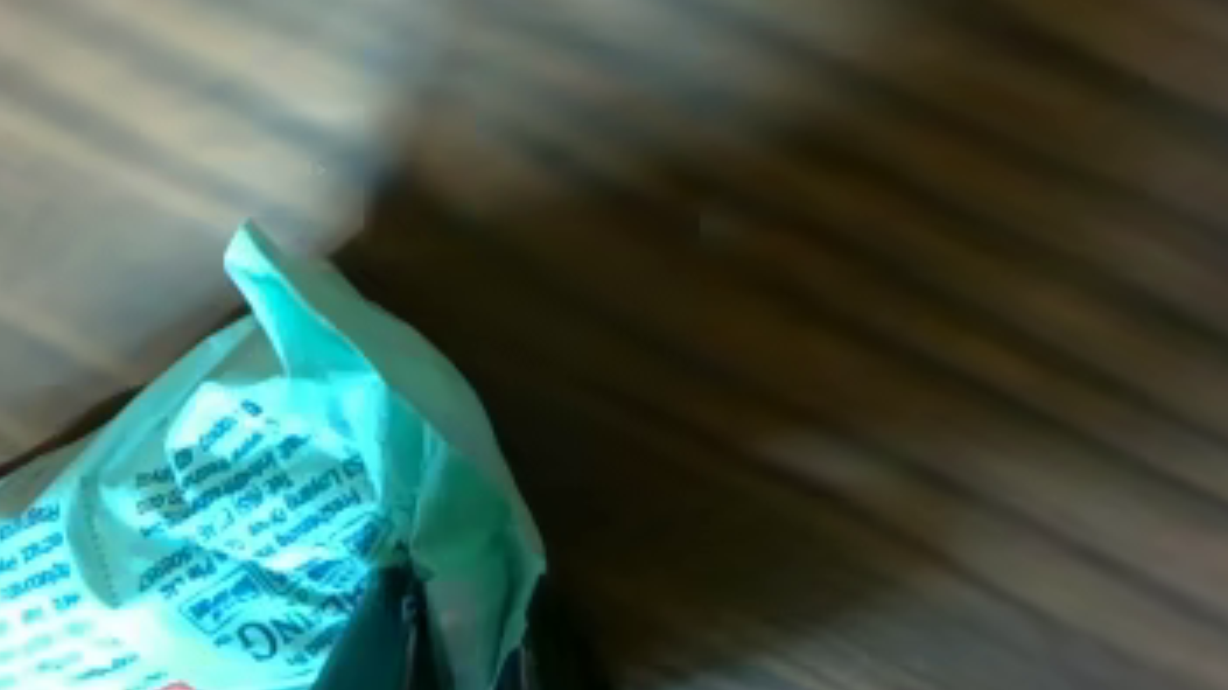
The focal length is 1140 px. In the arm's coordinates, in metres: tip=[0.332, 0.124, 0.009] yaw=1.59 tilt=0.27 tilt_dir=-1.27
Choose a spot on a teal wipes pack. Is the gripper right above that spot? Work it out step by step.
Teal wipes pack: at (12, 688)
Going straight down, the gripper lands at: (517, 485)
Error right in the picture ≈ -0.049 m
Error up in the picture ≈ -0.023 m
Picture right, in the arm's axes = (cos(yaw), sin(yaw)) = (cos(1.59), sin(1.59)) = (-0.019, 1.000)
Picture up, in the arm's axes = (-sin(yaw), cos(yaw)) = (-1.000, -0.019)
Move = error right × picture right + error up × picture up = -0.049 × (-0.019, 1.000) + (-0.023) × (-1.000, -0.019) = (0.024, -0.049) m
Target = tip + move = (0.332, 0.124) + (0.024, -0.049) = (0.356, 0.075) m
Distance to move = √(0.024² + (-0.049)²) = 0.055 m
Lined up (within 0.02 m)? 0.055 ≥ 0.02, so no
